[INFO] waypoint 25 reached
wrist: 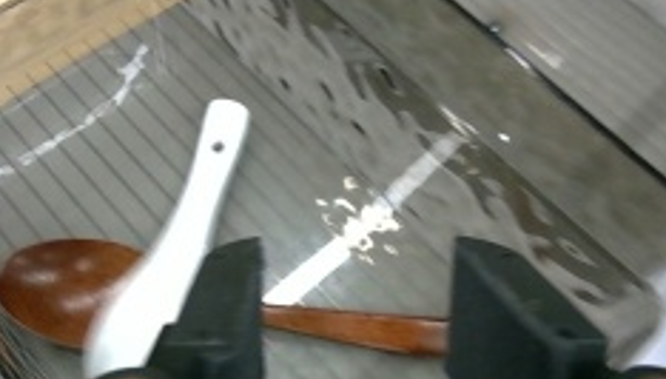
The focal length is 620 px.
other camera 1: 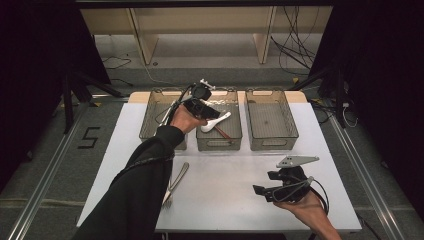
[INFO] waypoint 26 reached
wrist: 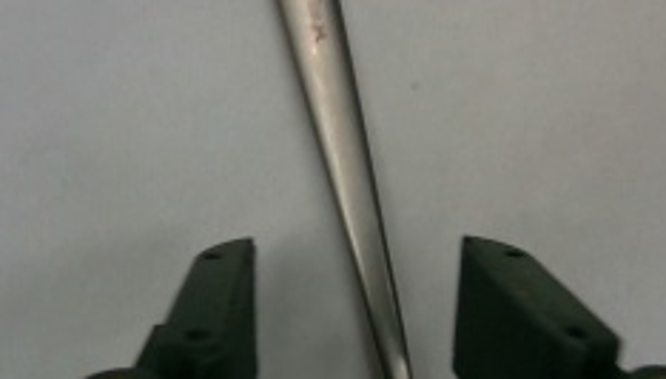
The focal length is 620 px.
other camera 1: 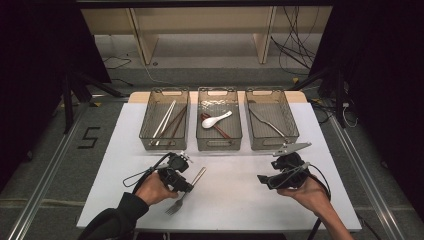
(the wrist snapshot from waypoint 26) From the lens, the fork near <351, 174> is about 126 millimetres away.
